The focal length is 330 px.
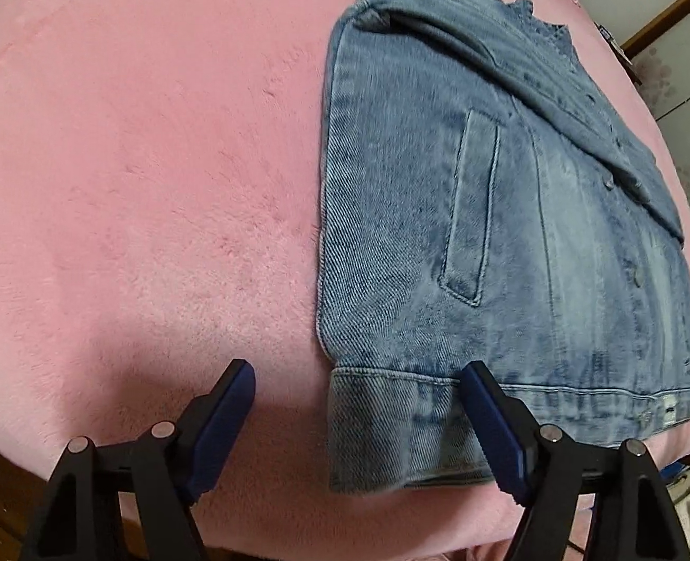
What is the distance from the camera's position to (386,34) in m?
0.180

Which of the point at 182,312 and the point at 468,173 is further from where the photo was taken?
the point at 468,173

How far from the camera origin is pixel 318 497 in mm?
107

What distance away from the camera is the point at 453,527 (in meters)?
0.117

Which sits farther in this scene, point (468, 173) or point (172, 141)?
point (468, 173)

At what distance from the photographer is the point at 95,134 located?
0.117 metres

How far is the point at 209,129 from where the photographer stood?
133 millimetres

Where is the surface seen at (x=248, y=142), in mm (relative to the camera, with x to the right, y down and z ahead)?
(-45, -63, 136)

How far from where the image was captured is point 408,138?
0.150m

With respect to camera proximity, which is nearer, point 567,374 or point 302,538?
point 302,538

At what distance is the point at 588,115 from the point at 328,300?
1.392 ft

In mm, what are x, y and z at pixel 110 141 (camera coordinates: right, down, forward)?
(-116, -68, 119)

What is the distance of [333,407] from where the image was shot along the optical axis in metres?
0.107

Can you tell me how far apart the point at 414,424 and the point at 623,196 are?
1.088 ft

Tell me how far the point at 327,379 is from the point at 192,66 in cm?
18.2

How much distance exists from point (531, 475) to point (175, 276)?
132 millimetres

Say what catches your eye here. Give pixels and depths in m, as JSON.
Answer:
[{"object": "pink bed", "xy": [117, 160], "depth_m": 0.117}, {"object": "jacket", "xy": [488, 218], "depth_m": 0.152}]

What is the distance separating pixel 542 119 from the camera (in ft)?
0.715
